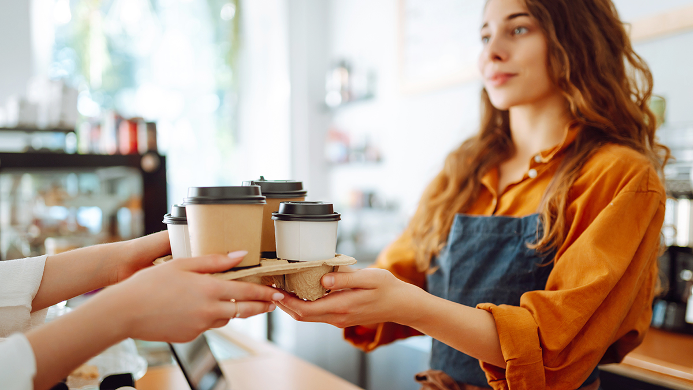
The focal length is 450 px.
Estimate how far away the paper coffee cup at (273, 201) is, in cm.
72.9
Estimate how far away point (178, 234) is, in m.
0.67
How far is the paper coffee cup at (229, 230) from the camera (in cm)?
59.6
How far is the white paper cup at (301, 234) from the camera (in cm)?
64.7
